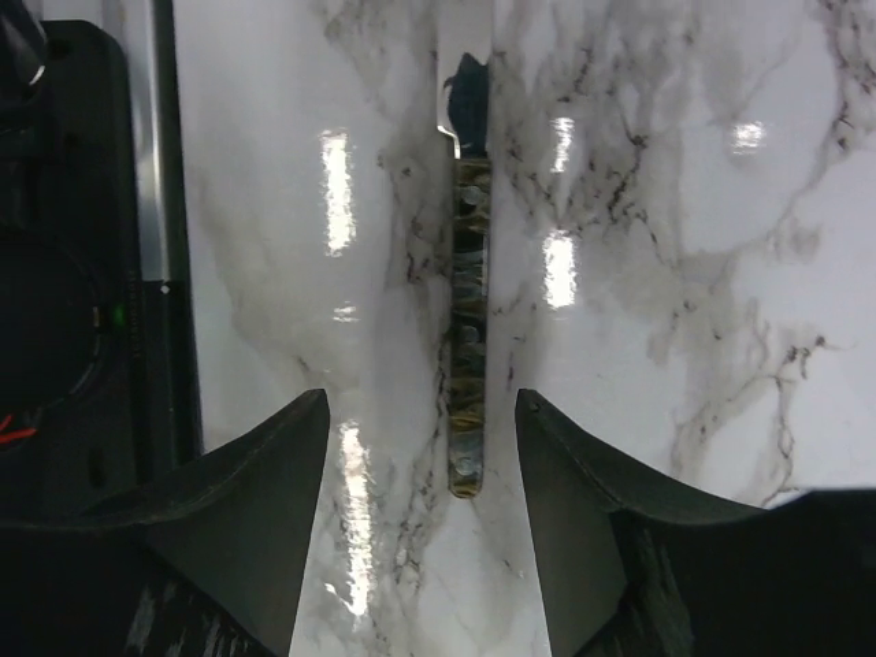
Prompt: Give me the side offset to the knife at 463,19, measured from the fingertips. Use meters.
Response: 0.014 meters to the right.

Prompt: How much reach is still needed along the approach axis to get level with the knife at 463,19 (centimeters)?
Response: Roughly 11.4 centimeters.

